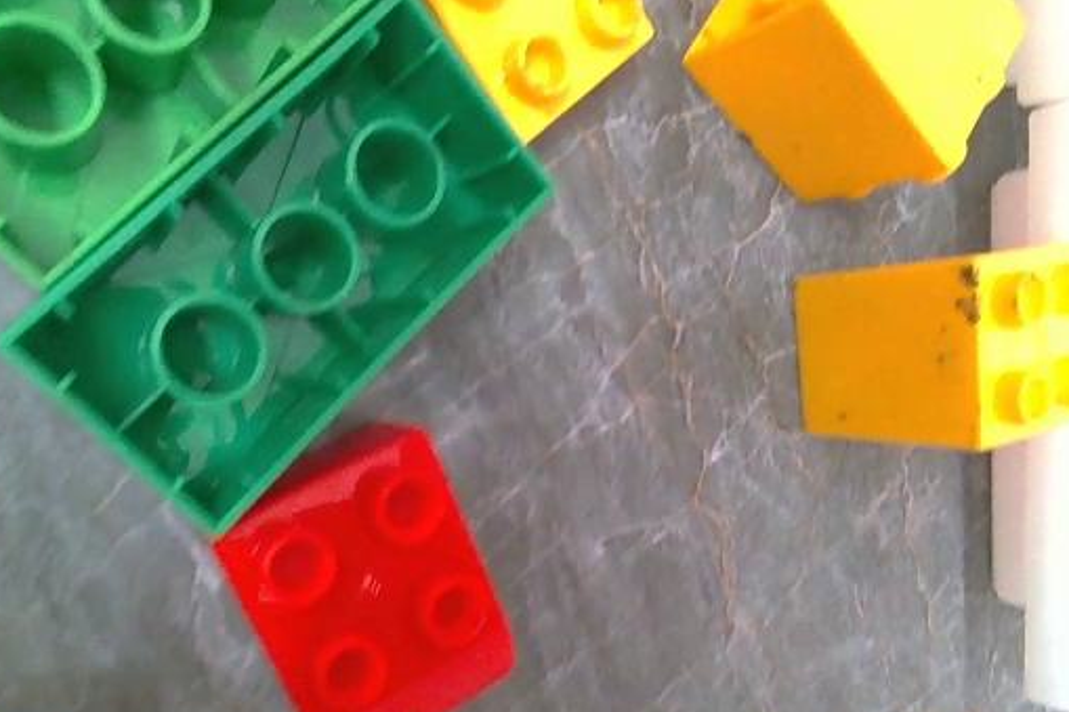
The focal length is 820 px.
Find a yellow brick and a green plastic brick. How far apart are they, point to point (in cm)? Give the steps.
Yellow brick: pixel (857, 72), depth ≈ 12.6 cm
Green plastic brick: pixel (208, 339), depth ≈ 10.5 cm
Difference across the image ≈ 10.3 cm
Depth difference = 12.6 - 10.5 = 2.1 cm
Total distance = √(difference across the image² + depth difference²) = √(10.3² + 2.1²) = 10.5 cm
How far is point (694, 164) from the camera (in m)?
0.15
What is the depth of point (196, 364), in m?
0.11
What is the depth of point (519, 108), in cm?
12.3
